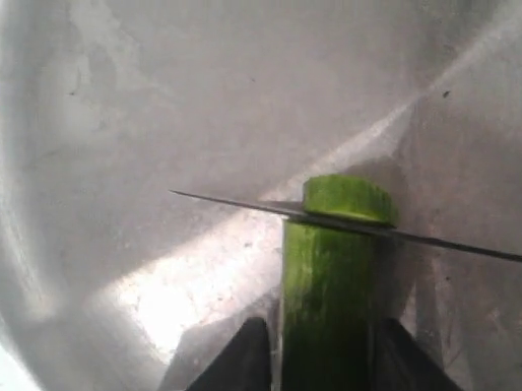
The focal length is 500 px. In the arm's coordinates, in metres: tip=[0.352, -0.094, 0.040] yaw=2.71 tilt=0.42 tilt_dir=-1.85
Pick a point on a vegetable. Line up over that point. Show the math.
Vegetable: at (326, 316)
Going straight down, the gripper lands at: (321, 354)
Gap right in the picture ≈ 0.002 m
Gap up in the picture ≈ 0.011 m
Picture right, in the arm's axes = (cos(yaw), sin(yaw)) = (cos(2.71), sin(2.71)) = (-0.908, 0.418)
Picture up, in the arm's axes = (-sin(yaw), cos(yaw)) = (-0.418, -0.908)
Move = gap right × picture right + gap up × picture up = 0.002 × (-0.908, 0.418) + 0.011 × (-0.418, -0.908) = (-0.006, -0.009) m
Goal = tip + move = (0.352, -0.094) + (-0.006, -0.009) = (0.346, -0.103) m
Length of the move = √((-0.006)² + (-0.009)²) = 0.011 m
Lined up to begin with (within 0.02 m)? 0.011 < 0.02, so yes
